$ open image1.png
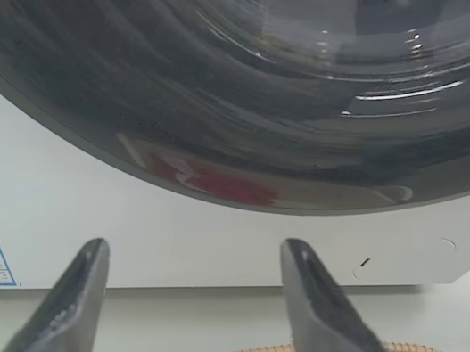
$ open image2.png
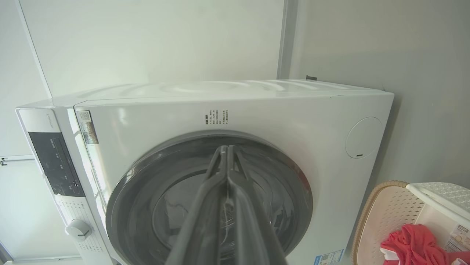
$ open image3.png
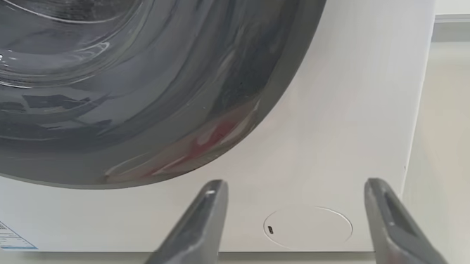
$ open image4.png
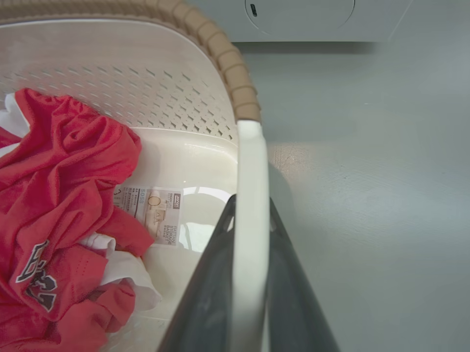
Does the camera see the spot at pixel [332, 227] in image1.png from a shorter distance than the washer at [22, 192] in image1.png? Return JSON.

{"estimate": false}

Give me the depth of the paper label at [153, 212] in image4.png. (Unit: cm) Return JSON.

{"estimate_cm": 21.9}

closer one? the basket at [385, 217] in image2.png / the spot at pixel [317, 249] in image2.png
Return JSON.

{"estimate": "basket at [385, 217] in image2.png"}

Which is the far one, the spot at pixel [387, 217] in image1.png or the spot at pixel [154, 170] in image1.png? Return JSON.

{"estimate": "spot at pixel [387, 217] in image1.png"}

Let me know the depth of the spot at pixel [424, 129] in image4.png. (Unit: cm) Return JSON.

{"estimate_cm": 19.9}

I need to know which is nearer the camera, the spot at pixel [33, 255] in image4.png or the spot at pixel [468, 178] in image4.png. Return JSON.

{"estimate": "spot at pixel [33, 255] in image4.png"}

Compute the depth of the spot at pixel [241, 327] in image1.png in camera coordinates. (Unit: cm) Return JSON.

{"estimate_cm": 50.2}

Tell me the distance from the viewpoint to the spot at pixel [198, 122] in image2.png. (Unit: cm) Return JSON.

{"estimate_cm": 38.6}

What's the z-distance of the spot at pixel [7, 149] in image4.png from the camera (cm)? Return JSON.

{"estimate_cm": 18.7}

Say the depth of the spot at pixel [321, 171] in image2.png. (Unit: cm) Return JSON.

{"estimate_cm": 48.0}

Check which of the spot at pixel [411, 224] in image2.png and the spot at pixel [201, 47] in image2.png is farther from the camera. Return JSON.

{"estimate": "spot at pixel [201, 47] in image2.png"}

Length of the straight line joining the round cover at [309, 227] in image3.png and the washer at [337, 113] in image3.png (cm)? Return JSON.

{"estimate_cm": 18.7}

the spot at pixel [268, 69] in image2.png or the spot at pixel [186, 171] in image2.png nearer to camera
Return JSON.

{"estimate": "spot at pixel [186, 171] in image2.png"}

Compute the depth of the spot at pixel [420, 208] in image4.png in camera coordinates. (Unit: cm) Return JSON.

{"estimate_cm": 18.7}

